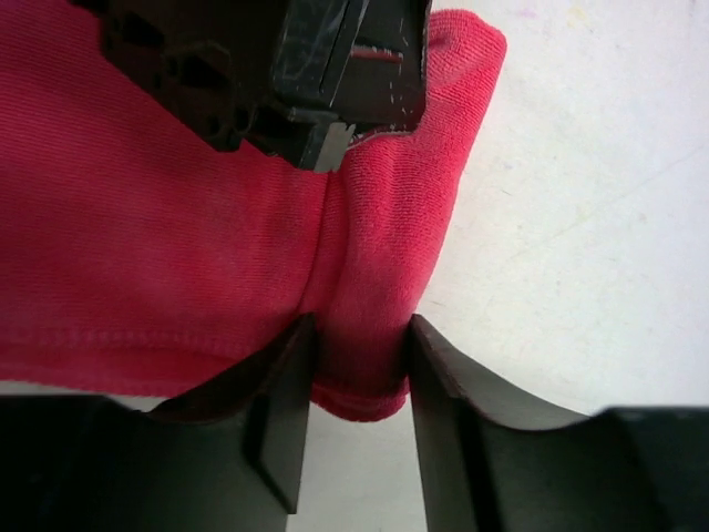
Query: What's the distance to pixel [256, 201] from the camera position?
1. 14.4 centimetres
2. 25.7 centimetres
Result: 1
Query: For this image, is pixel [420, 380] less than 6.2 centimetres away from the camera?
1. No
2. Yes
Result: 1
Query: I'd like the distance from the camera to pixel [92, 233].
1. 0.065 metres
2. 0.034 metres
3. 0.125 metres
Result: 3
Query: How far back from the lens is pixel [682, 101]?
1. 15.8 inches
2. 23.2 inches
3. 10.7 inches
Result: 3
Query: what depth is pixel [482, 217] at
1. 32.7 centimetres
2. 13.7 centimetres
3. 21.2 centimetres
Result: 3
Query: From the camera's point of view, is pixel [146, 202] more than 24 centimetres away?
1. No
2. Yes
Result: 1
